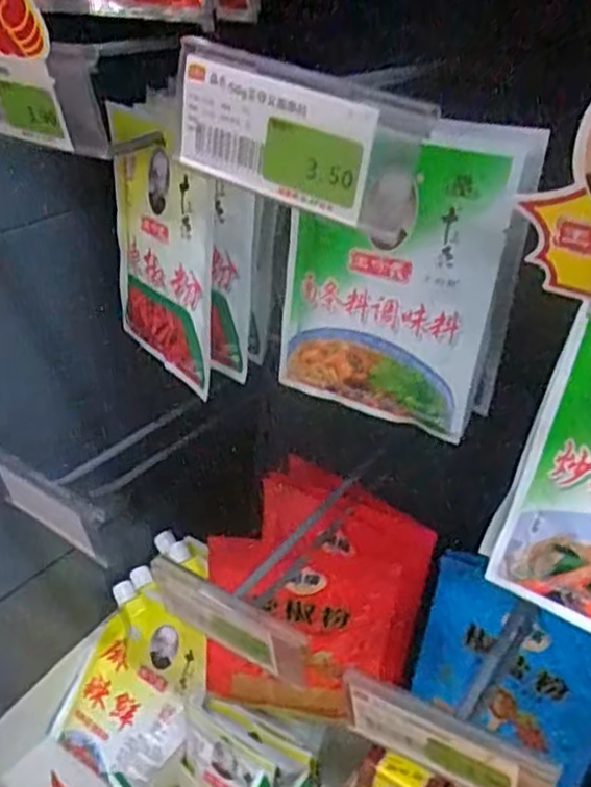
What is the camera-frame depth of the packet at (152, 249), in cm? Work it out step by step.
Opposite edges: (152, 113), (173, 373)
Real span across the line of sight ~ 15.6 cm
Span in pixels = sqrt((173 - 152)**2 + (373 - 113)**2) = 261 px
Focal length ~ 770 px
Depth = focal length * real span / span in pixels = 770 * 15.6 / 261 = 46.0 cm
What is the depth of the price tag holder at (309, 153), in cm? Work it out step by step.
Opposite edges: (177, 107), (414, 176)
Real span across the line of sight ~ 8.7 cm
Span in pixels = sqrt((414 - 177)**2 + (176 - 107)**2) = 247 px
Depth = focal length * real span / span in pixels = 770 * 8.7 / 247 = 27.1 cm
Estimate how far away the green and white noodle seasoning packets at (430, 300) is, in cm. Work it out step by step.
Opposite edges: (442, 119), (376, 418)
Real span across the line of sight ~ 15.5 cm
Span in pixels = sqrt((442 - 376)**2 + (418 - 119)**2) = 306 px
Depth = focal length * real span / span in pixels = 770 * 15.5 / 306 = 39.0 cm
